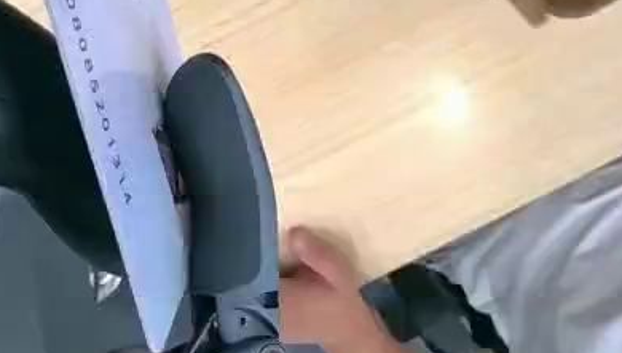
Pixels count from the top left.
Operator: How much larger is the depth of point x=367, y=200 than that of point x=232, y=13? Roughly is fine. Reply in plain English.
Robot: 7 inches more distance.
Operator: distance camera point x=262, y=21
Roughly is fine. Reply in plain English.
Robot: 14 inches or so.
Operator: What's the distance from my viewpoint to point x=544, y=147? Roughly is fine. Reply in plain English.
Robot: Approximately 22 inches.
Operator: What's the depth of point x=294, y=309 in this frame? Roughly is fine. Reply in plain English.
Robot: Close to 21 inches.
Operator: Judging from the image, how far is point x=294, y=309 from point x=592, y=103? Roughly is fine. Reply in plain English.
Robot: About 11 inches.
Operator: Estimate the camera's range to point x=592, y=103. Roughly is fine. Reply in plain English.
Robot: Roughly 21 inches from the viewpoint.
